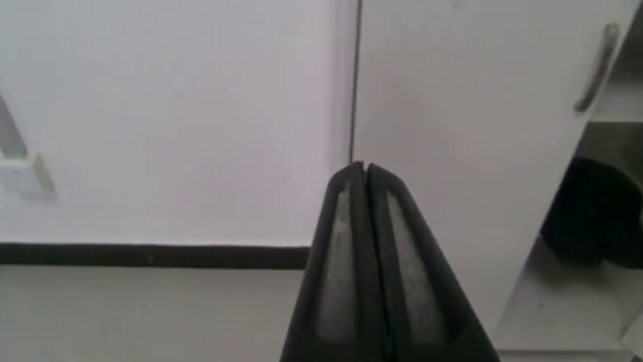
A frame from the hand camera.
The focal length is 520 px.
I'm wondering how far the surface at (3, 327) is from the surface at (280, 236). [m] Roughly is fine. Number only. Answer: 0.58
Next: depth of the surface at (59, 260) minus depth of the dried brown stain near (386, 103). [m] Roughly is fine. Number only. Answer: not found
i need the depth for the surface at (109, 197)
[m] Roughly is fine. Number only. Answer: 1.01
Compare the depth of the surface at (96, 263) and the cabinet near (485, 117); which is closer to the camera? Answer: cabinet near (485, 117)
